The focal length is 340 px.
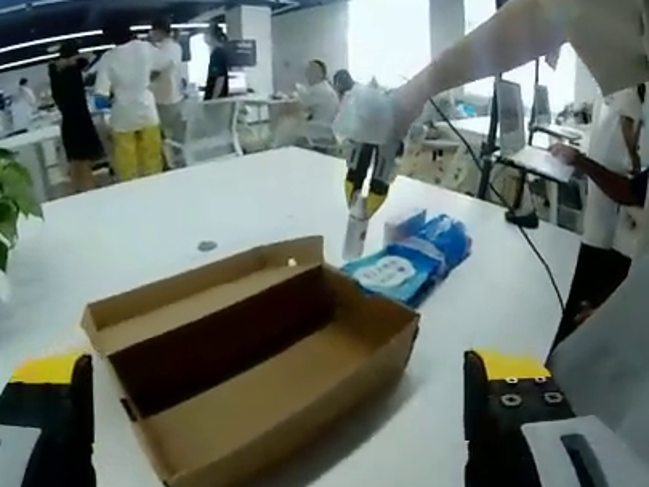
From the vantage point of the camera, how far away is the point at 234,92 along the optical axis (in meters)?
3.59

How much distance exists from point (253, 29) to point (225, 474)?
22.607ft

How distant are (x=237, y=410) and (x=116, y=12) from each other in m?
6.68

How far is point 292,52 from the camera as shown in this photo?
19.831 feet

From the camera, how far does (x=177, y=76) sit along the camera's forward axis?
2.34 metres

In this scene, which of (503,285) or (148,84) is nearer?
(503,285)

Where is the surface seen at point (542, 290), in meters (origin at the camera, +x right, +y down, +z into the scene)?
(0.404, 0.096, 0.528)

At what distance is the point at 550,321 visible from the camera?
45.5 centimetres

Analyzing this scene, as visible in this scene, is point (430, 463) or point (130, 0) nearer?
point (430, 463)

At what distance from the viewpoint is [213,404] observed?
0.33 m

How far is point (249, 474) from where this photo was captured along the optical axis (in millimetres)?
241

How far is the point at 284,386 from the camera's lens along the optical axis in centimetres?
36.5

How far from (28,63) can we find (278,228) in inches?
276.21

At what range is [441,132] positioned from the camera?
3.46 m

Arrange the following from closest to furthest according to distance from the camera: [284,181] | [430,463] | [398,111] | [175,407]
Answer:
[430,463], [175,407], [398,111], [284,181]

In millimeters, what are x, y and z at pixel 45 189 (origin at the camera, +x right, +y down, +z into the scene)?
(-2465, -416, 2233)

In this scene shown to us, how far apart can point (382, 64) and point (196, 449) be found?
594.5 centimetres

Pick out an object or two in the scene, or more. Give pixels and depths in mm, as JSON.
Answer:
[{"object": "open cardboard shoe box", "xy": [247, 378], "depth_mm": 371}, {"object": "white table", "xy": [157, 226], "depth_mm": 714}]
